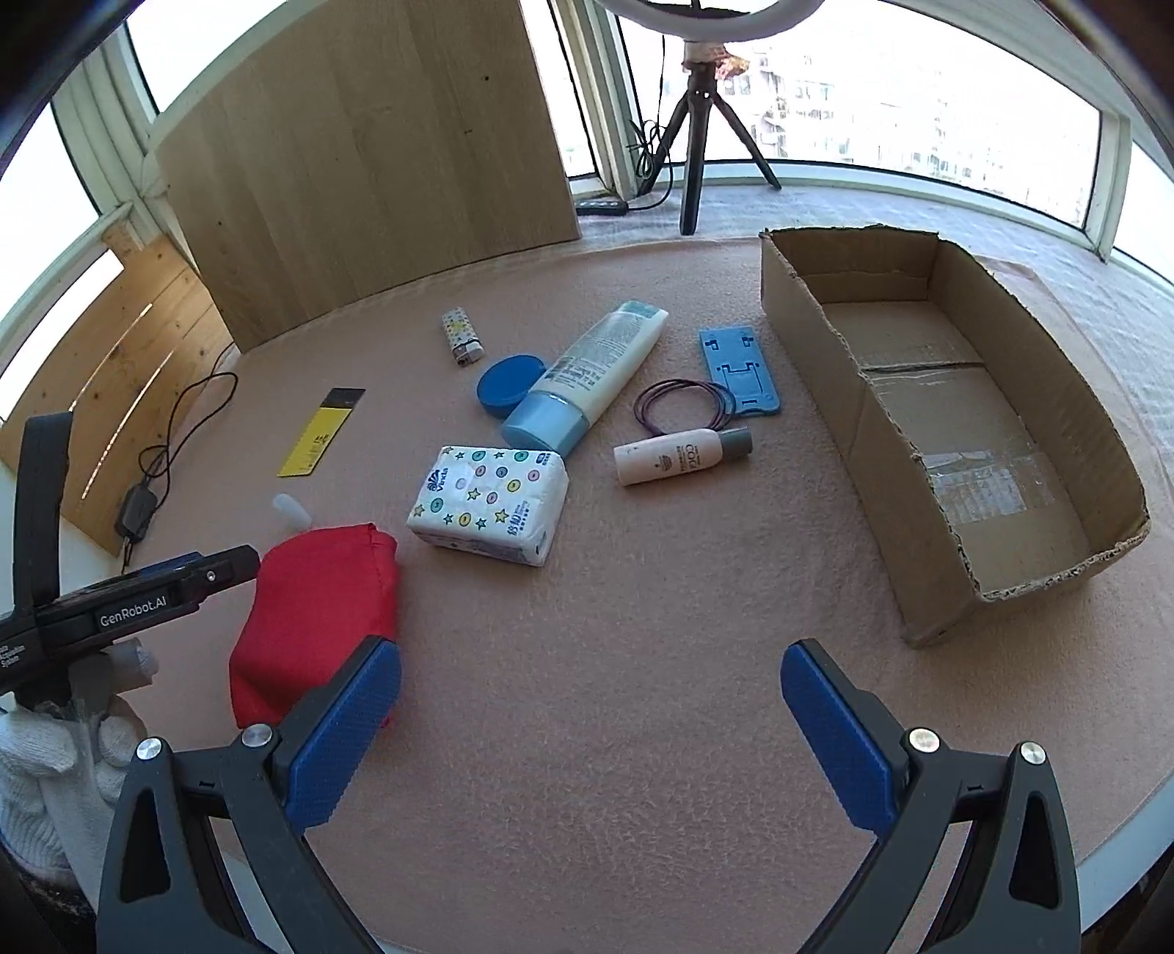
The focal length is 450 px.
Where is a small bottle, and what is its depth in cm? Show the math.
Pixel: (670, 455)
Edge pixels: (616, 466), (751, 438)
Apparent span = √((751 - 616)² + (466 - 438)²) = 138 px
Physical span ≈ 7.2 cm
Depth = focal length × physical span / apparent span = 450 × 7.2 / 138 = 23.5 cm
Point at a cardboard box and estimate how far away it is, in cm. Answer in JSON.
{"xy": [968, 521], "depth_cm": 17.4}
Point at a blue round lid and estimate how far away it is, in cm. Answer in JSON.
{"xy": [503, 385], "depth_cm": 28.6}
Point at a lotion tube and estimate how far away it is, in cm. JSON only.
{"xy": [569, 398], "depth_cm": 24.4}
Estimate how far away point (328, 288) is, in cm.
46.0
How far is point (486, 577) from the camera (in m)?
0.228
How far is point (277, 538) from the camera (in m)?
0.284
